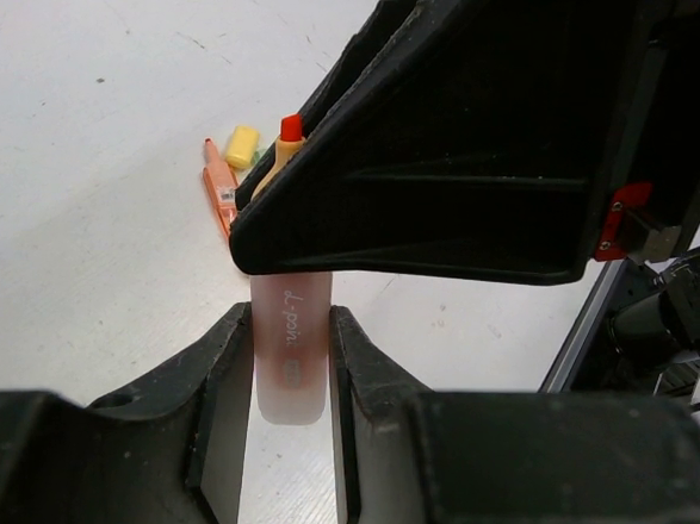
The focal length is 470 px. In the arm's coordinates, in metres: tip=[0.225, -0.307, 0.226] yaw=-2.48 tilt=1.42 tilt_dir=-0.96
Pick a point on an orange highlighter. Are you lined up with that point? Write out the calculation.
Orange highlighter: at (221, 182)
Going straight down, the gripper lands at: (292, 316)
Offset right in the picture ≈ -0.023 m
Offset up in the picture ≈ 0.202 m
Picture right, in the arm's axes = (cos(yaw), sin(yaw)) = (cos(-2.48), sin(-2.48)) = (-0.789, -0.614)
Picture up, in the arm's axes = (-sin(yaw), cos(yaw)) = (0.614, -0.789)
Move = offset right · picture right + offset up · picture up = -0.023 · (-0.789, -0.614) + 0.202 · (0.614, -0.789) = (0.142, -0.145) m
Target = tip + move = (0.225, -0.307) + (0.142, -0.145) = (0.367, -0.452) m
Length of the move = √(0.142² + (-0.145)²) = 0.203 m
Lined up (within 0.02 m)? 0.203 ≥ 0.02, so no
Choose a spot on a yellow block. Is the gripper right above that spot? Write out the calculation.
Yellow block: at (242, 145)
Going straight down, the gripper lands at: (292, 316)
Offset right in the picture ≈ -0.009 m
Offset up in the picture ≈ 0.243 m
Picture right, in the arm's axes = (cos(yaw), sin(yaw)) = (cos(-2.48), sin(-2.48)) = (-0.789, -0.614)
Picture up, in the arm's axes = (-sin(yaw), cos(yaw)) = (0.614, -0.789)
Move = offset right · picture right + offset up · picture up = -0.009 · (-0.789, -0.614) + 0.243 · (0.614, -0.789) = (0.156, -0.186) m
Target = tip + move = (0.225, -0.307) + (0.156, -0.186) = (0.381, -0.493) m
Length of the move = √(0.156² + (-0.186)²) = 0.243 m
Lined up (within 0.02 m)? 0.243 ≥ 0.02, so no
